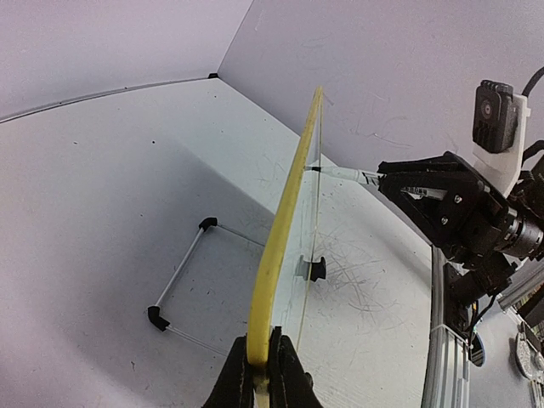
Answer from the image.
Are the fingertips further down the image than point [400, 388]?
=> no
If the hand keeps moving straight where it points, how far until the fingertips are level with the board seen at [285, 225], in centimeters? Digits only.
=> 1.9
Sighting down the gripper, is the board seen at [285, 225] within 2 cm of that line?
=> no
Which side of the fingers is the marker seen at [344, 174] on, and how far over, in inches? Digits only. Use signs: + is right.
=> +2.4
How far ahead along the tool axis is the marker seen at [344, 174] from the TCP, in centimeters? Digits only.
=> 13.9
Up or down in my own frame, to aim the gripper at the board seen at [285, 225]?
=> up
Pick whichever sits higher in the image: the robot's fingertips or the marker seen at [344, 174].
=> the marker seen at [344, 174]
